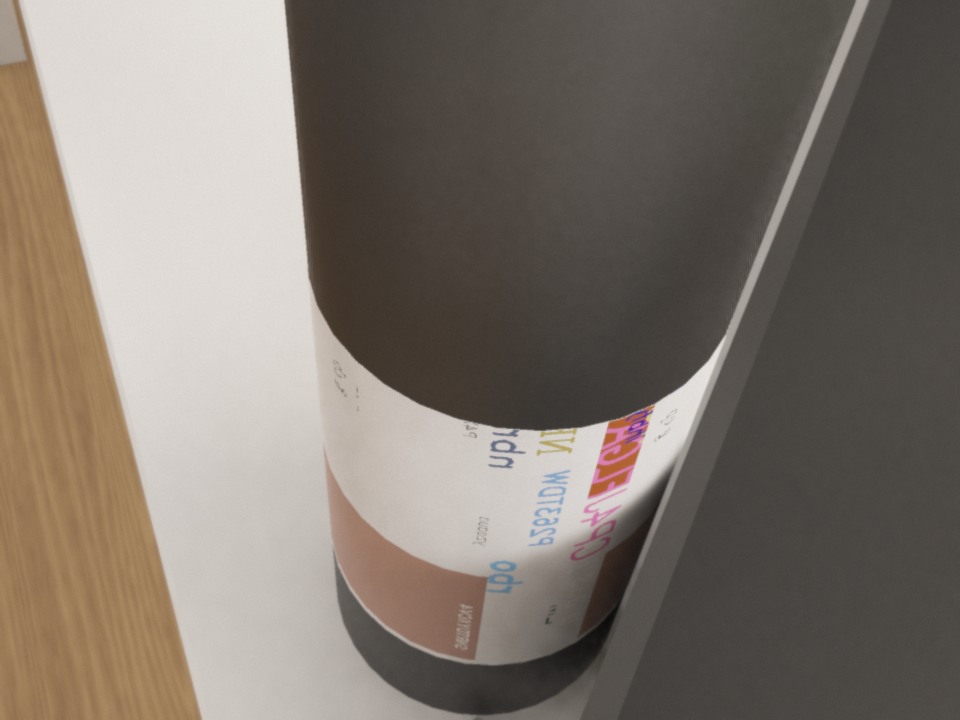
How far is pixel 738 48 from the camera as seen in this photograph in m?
0.150

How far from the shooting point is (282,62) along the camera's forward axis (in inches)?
19.50

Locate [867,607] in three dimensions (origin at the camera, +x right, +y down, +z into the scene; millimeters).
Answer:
(120, 77, 361)

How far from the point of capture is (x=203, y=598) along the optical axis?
0.352 m

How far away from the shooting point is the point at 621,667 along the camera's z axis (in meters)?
0.222

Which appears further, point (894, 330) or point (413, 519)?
point (894, 330)

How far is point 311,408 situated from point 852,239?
0.220 m

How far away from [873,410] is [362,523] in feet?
0.701

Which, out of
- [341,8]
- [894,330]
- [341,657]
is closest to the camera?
[341,8]

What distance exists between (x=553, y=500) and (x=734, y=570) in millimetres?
152

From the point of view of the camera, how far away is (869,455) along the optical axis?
0.394m

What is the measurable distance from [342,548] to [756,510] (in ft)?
0.486

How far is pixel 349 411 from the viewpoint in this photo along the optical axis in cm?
23.6

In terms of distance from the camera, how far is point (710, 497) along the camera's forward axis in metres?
0.381

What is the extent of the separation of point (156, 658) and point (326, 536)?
0.997 metres

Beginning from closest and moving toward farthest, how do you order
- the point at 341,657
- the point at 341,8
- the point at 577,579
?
the point at 341,8
the point at 577,579
the point at 341,657

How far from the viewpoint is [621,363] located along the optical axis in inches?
7.79

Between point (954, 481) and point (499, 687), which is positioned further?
point (954, 481)

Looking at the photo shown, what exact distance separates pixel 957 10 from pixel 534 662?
0.396 meters

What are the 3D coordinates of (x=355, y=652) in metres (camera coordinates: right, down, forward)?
(-0.037, 0.087, 0.345)

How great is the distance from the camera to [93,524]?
4.478ft

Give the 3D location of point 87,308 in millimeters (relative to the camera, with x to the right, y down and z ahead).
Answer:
(-523, -69, 1548)
